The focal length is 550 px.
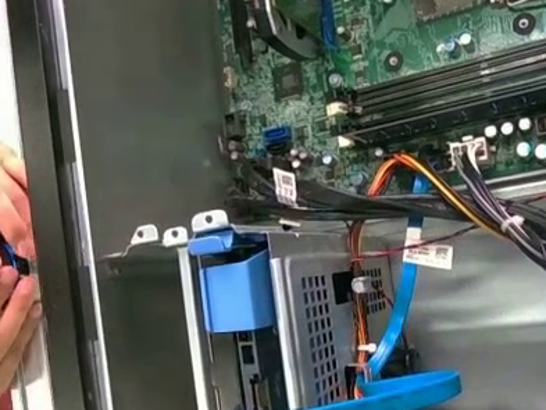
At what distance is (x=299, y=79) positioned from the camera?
1.203ft

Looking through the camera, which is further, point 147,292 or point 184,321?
point 184,321

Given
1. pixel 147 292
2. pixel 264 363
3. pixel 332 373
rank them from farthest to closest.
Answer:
pixel 147 292
pixel 332 373
pixel 264 363

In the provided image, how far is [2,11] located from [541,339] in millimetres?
538

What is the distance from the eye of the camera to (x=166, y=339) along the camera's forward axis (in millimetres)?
294

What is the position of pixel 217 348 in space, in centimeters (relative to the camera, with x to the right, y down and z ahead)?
(-2.3, 5.8, 22.3)

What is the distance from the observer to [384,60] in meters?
0.338

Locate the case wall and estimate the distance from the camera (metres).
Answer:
(120, 268), 0.262 metres

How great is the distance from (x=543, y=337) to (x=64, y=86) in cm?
27.8

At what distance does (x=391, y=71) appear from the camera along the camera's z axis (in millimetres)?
335

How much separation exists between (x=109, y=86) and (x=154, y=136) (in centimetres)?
4.0

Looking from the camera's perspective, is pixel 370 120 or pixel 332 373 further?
pixel 370 120

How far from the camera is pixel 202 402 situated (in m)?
0.224

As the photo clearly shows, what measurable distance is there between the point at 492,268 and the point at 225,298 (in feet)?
0.581

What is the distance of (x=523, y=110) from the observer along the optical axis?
28.9 centimetres

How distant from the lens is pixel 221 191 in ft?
1.198

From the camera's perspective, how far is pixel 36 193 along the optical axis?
0.249 m

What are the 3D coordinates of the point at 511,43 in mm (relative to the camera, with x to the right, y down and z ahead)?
(131, -89, 300)
